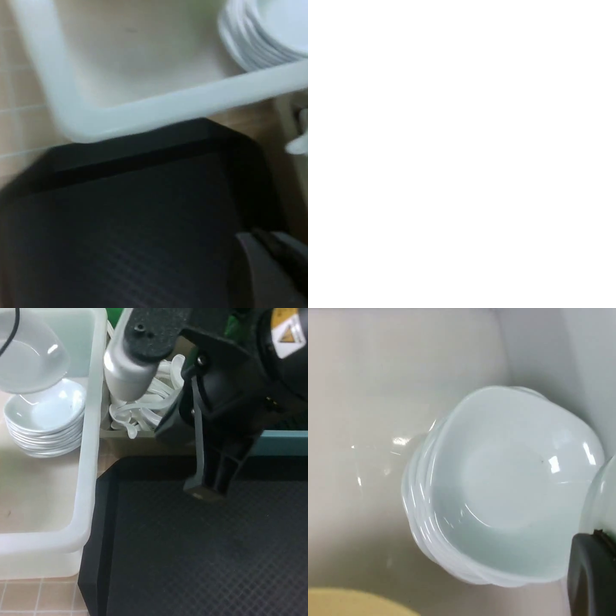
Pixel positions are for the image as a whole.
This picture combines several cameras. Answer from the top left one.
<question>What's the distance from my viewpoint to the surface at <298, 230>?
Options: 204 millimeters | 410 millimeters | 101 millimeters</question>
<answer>410 millimeters</answer>
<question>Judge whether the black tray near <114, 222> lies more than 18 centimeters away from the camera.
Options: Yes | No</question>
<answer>Yes</answer>
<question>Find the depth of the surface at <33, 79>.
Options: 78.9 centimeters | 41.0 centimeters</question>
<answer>41.0 centimeters</answer>
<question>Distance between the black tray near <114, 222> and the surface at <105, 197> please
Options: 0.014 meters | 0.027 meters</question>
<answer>0.027 meters</answer>
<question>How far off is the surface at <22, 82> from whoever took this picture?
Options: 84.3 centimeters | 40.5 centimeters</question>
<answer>40.5 centimeters</answer>
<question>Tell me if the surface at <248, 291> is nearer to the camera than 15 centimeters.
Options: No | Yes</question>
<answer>Yes</answer>
